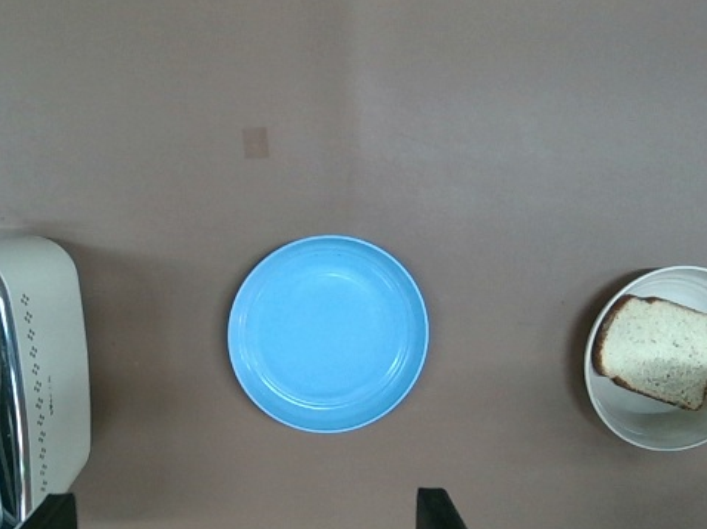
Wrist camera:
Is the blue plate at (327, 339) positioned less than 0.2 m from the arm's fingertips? no
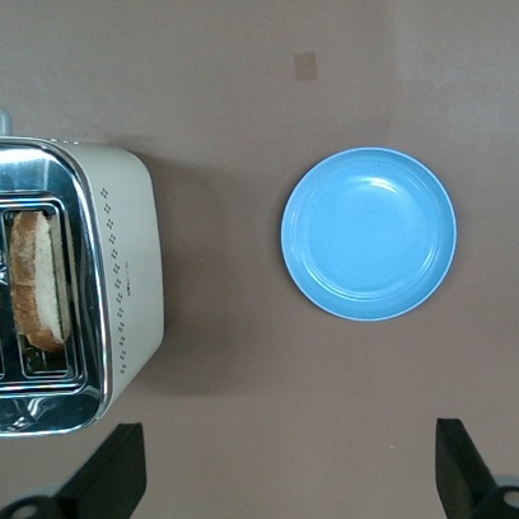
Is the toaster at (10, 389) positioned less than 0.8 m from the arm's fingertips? yes
